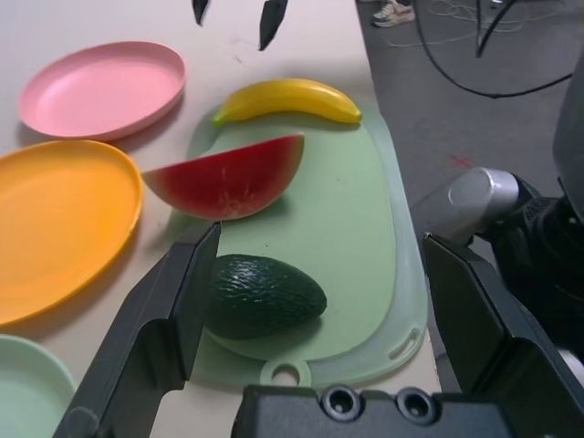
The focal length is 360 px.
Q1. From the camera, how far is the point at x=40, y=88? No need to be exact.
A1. It's 45 centimeters away.

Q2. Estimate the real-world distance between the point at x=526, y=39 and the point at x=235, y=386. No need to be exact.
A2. The distance is about 239 centimeters.

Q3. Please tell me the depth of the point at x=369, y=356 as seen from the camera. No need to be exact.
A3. I'd say 24 centimeters.

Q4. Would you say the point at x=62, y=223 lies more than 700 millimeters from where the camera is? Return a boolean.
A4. false

